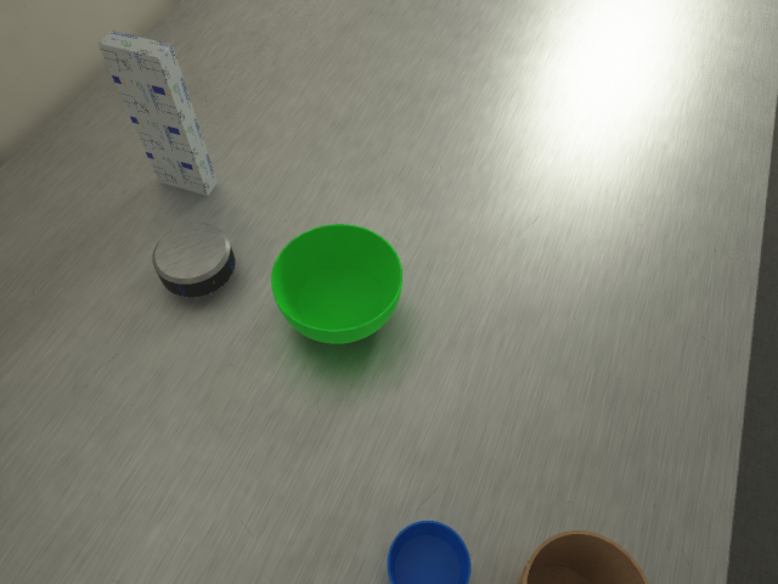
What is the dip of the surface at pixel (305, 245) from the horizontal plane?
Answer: 82°.
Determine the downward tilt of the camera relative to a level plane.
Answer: 56°.
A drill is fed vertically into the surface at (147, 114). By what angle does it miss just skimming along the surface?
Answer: 0°.
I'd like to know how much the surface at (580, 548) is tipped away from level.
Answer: 85°.
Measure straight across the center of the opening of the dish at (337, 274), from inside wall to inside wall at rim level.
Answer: 13.1 centimeters.
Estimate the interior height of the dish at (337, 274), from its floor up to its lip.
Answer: 5.3 centimeters.
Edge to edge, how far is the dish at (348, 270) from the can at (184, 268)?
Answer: 6.5 centimeters.
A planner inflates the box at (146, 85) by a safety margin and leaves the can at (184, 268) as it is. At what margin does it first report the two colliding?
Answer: 6.9 centimeters.
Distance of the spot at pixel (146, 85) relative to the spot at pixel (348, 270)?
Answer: 28.7 centimeters.
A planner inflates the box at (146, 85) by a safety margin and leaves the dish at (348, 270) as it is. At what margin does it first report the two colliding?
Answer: 17.0 centimeters.
